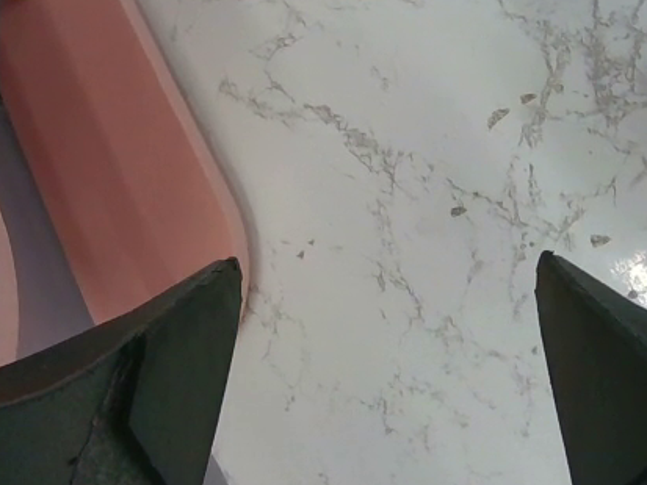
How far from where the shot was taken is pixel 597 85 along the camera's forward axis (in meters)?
0.32

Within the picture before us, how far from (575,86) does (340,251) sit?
0.19 m

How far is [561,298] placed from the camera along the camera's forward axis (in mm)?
123

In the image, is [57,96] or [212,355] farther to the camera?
[57,96]

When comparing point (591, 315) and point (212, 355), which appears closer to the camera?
point (591, 315)

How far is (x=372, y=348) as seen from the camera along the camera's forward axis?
418mm

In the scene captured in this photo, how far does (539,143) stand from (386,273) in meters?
0.13

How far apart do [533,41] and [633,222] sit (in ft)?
0.38

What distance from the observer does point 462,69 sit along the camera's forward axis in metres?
0.36

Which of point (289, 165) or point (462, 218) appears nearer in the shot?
point (462, 218)

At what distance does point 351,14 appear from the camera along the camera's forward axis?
1.320 feet

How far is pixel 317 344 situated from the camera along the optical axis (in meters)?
0.44

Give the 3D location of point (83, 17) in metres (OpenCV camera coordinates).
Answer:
(-0.199, -0.188, 0.519)

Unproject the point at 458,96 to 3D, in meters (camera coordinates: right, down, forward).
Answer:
(0.082, -0.089, 0.364)

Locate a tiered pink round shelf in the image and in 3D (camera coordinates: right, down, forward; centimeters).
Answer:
(118, 143), at (-16.3, -8.0, 50.5)

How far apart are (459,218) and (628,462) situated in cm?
28.9

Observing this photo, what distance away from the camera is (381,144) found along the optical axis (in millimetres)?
399

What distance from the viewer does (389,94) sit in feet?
1.28
